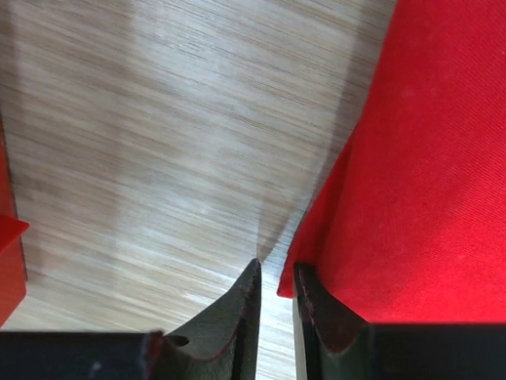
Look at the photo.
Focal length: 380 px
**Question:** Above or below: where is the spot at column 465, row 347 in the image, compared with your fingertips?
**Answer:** Below.

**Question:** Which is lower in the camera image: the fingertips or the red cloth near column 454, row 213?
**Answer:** The fingertips.

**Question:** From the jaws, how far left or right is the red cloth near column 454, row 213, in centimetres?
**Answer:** 5.6 centimeters right.

